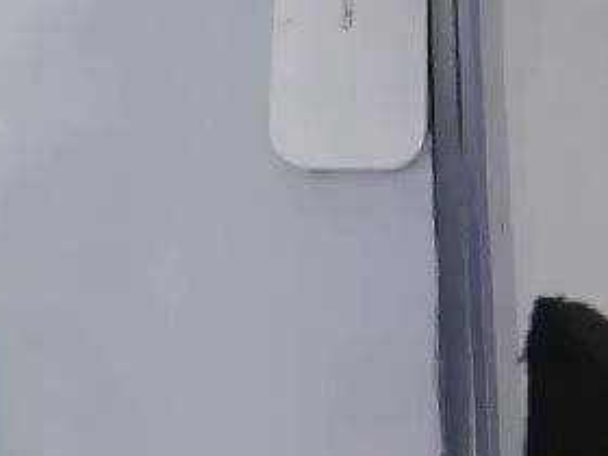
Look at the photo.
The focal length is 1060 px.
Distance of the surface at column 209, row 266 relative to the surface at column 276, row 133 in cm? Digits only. 6.5
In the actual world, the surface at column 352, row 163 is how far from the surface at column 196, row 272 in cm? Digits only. 8.3
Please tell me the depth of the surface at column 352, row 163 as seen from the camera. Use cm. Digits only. 41.4
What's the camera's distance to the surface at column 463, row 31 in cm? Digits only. 44.2
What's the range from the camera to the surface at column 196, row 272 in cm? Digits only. 44.4
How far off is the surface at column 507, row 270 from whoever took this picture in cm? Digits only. 42.9
